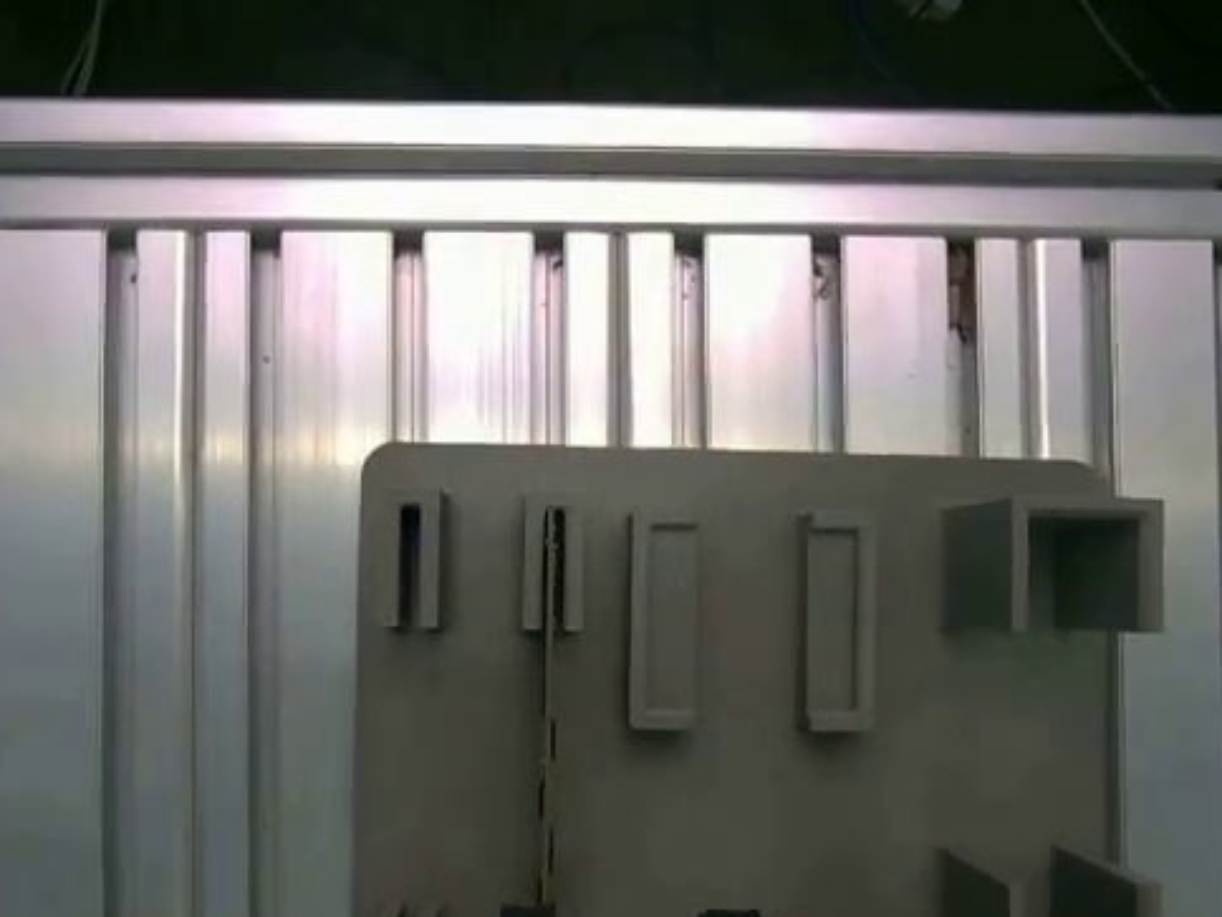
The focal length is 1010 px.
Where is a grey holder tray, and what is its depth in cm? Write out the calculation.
Pixel: (831, 665)
Edges: (357, 794), (1104, 807)
Span in the image = √((1104 − 357)² + (807 − 794)²) = 747 px
Physical span ≈ 20.6 cm
Depth = focal length × physical span / span in the image = 1010 × 20.6 / 747 = 27.9 cm
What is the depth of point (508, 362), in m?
0.281
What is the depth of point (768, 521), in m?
0.272
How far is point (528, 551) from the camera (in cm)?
25.7
